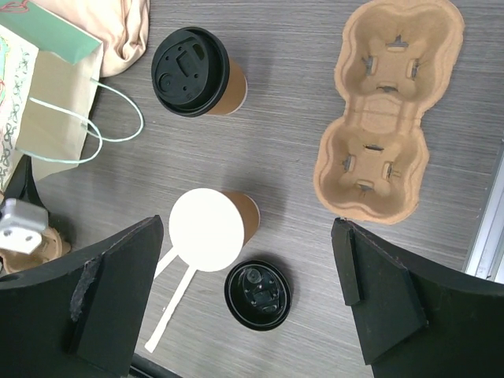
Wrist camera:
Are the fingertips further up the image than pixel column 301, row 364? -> Yes.
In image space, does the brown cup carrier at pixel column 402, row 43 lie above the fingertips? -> Yes.
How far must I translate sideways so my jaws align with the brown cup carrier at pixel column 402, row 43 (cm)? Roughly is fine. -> 16 cm to the right.
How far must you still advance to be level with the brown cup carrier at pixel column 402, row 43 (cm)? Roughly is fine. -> 24 cm.
